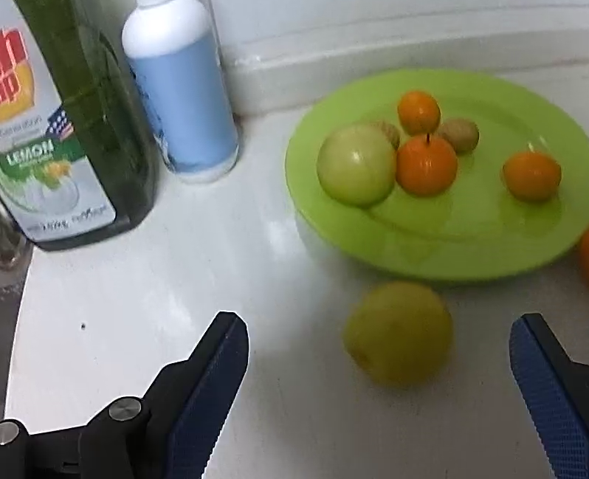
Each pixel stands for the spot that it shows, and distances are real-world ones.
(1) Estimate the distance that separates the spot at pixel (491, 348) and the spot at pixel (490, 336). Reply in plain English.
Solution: About 0.7 centimeters apart.
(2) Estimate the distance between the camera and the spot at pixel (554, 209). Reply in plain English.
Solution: 24.8 centimeters or so.
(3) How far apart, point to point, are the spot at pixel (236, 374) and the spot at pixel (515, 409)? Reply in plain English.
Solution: I get 15.0 centimeters.
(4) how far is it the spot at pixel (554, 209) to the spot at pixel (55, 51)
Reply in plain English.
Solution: Looks like 31.0 centimeters.
